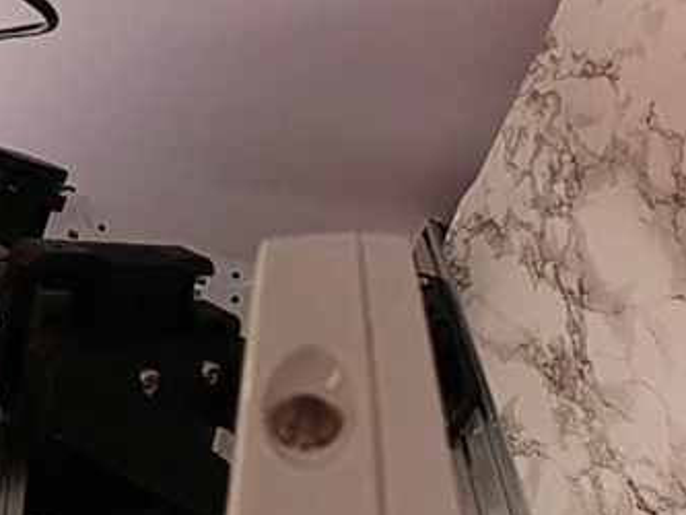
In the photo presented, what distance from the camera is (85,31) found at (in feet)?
2.23

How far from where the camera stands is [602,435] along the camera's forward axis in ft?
1.13

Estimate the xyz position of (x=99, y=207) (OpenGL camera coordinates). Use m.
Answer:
(-0.268, 0.056, -0.751)

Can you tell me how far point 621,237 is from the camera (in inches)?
15.61

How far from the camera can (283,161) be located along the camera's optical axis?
74.1cm

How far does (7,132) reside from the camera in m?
0.72

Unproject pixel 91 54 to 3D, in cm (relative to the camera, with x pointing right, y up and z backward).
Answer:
(-26.1, 21.2, -69.0)

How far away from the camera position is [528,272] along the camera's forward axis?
50.5 centimetres

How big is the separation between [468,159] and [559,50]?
18.2cm

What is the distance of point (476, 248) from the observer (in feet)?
2.03

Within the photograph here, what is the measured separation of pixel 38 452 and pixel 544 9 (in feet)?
2.16

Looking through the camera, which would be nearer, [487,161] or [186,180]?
[487,161]

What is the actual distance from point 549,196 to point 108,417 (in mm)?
424

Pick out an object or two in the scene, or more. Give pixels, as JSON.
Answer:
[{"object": "remote", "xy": [347, 489]}]

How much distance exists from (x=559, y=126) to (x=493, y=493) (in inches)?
11.10

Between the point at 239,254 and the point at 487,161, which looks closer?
the point at 487,161

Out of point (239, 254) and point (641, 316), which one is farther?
point (239, 254)

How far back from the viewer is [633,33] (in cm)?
45.8
